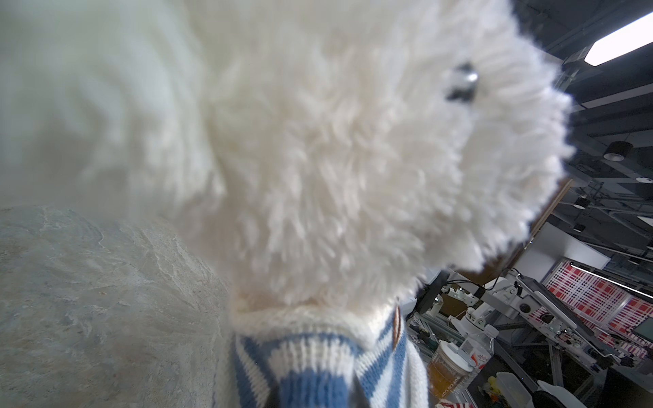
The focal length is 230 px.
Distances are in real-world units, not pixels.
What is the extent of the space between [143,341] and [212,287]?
0.21 meters

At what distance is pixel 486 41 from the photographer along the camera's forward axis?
0.192ft

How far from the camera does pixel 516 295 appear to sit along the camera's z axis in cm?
64.8

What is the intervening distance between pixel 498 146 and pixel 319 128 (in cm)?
5.0

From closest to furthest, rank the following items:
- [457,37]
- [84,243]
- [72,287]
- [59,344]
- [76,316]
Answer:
[457,37]
[59,344]
[76,316]
[72,287]
[84,243]

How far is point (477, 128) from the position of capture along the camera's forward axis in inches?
2.40

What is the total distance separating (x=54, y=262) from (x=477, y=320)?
153.6cm

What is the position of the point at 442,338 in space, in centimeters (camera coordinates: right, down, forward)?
(57.1, 50.4, 101.6)

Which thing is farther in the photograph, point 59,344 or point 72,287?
point 72,287

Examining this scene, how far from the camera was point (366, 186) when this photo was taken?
0.06 m

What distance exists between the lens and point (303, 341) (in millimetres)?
68

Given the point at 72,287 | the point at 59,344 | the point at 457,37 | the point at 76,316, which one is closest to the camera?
the point at 457,37

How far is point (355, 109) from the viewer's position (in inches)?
2.14

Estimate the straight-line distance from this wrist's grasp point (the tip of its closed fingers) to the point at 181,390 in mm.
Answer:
404

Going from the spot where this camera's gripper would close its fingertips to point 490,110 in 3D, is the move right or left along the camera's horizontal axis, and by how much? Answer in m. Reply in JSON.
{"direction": "right", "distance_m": 0.048}

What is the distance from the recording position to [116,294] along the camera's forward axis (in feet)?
1.49

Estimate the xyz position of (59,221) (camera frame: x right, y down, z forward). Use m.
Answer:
(-0.608, 0.007, 0.541)

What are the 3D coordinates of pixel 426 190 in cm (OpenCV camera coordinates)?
(3.0, -0.7, 6.1)

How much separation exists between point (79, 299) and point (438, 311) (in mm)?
1352

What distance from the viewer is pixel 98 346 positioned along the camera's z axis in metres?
0.36

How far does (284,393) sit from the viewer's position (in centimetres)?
6.4

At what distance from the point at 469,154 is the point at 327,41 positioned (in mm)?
45

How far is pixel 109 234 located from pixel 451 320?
1.51 meters

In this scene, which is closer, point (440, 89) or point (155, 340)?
point (440, 89)

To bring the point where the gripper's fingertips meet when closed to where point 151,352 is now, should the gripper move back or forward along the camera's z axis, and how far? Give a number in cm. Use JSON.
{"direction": "forward", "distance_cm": 29.8}

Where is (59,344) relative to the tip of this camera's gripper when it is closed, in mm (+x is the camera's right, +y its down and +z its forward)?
(-381, 125, 243)

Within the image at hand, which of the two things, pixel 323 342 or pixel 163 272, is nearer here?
pixel 323 342
